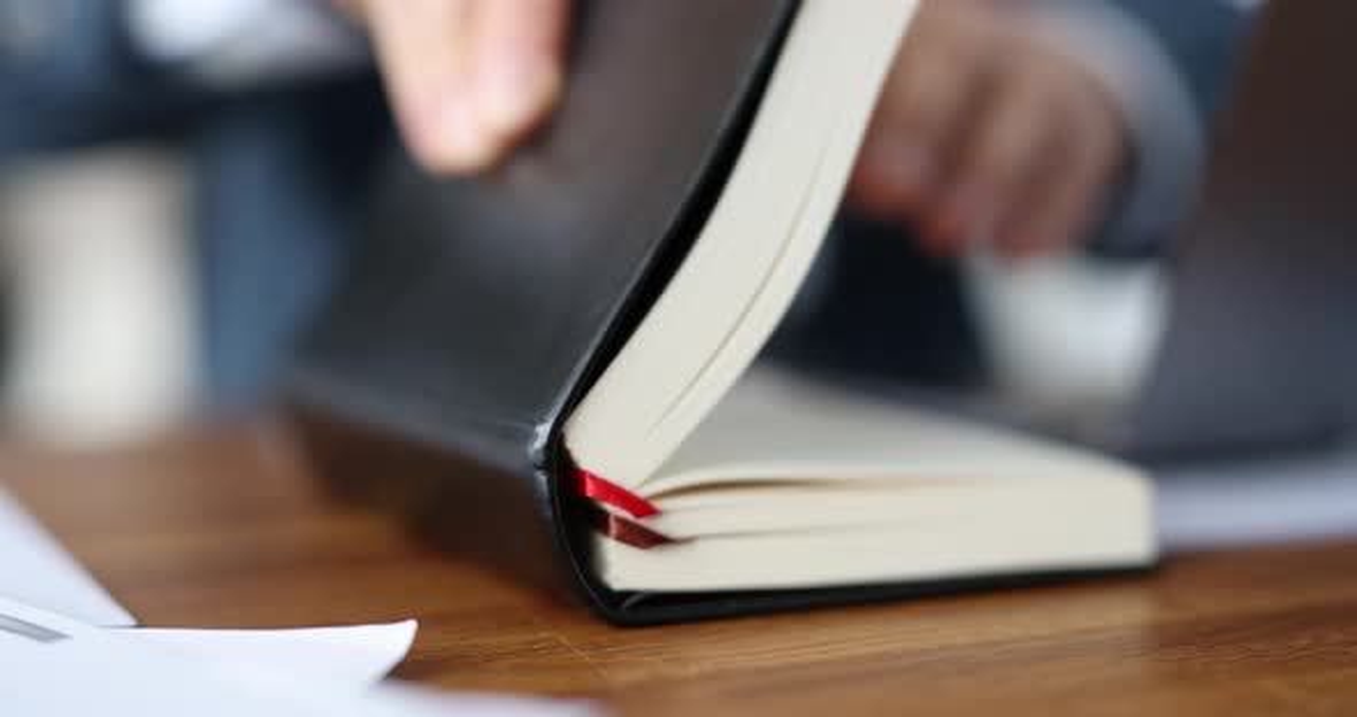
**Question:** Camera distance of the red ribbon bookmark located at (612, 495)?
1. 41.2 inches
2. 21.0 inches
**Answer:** 2.

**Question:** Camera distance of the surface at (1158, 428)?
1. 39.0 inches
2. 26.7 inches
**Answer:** 2.

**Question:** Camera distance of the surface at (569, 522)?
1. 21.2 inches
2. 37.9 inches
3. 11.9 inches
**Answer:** 1.

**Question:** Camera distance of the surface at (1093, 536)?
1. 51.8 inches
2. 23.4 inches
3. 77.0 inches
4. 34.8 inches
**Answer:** 2.

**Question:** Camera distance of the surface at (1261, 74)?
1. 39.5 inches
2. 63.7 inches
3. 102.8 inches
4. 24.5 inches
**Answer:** 4.

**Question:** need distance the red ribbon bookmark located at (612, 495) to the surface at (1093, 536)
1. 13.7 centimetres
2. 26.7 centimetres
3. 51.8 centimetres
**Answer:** 1.

